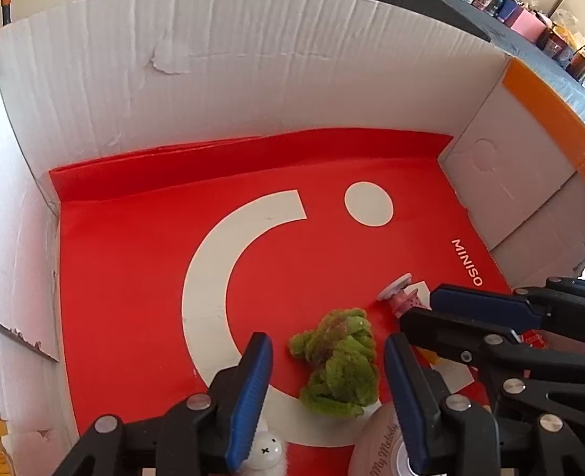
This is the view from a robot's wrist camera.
Tell me the distance from the viewpoint to point x=289, y=157. Report lengths in centimetres. Return JSON. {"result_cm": 18.5}
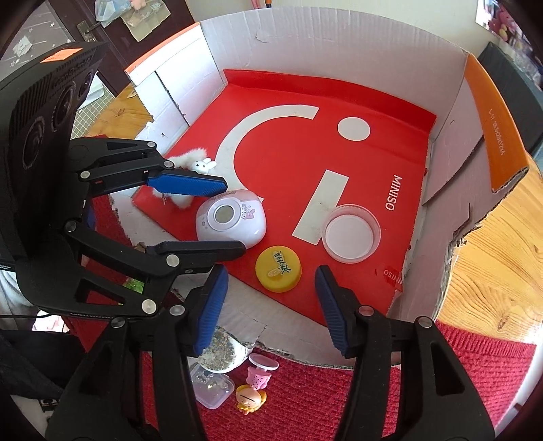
Tell me the distance from the viewpoint to point x=408, y=331. Report lengths in centimetres. Return JSON. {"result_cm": 6.5}
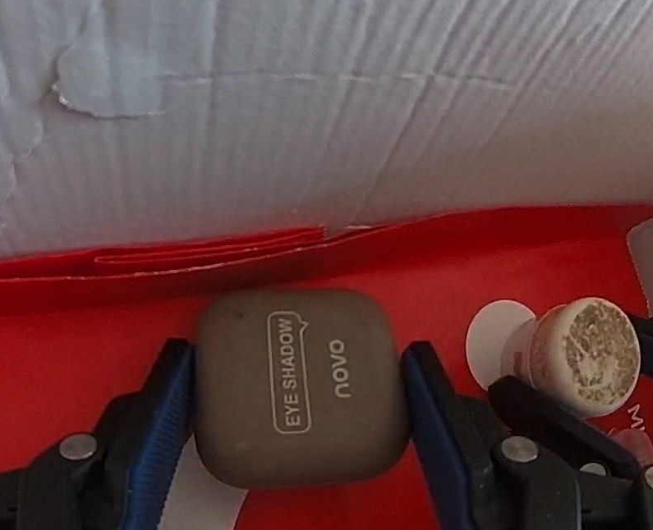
Tell me the distance from the viewpoint to point x=247, y=197. Report lengths in centimetres. Return JSON. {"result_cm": 10.2}
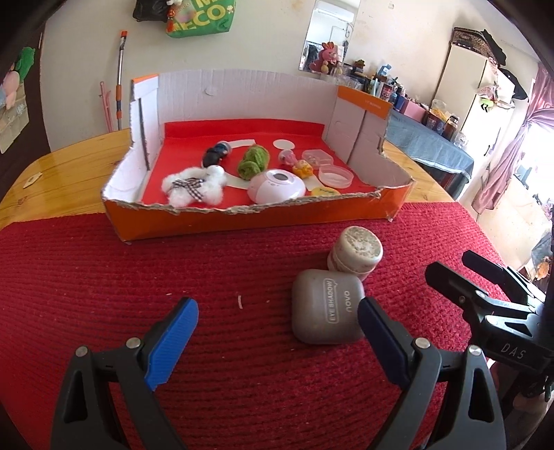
Tell me the distance from the viewpoint to point x=394, y=128. Report lengths in centimetres. Return JSON. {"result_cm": 70.8}
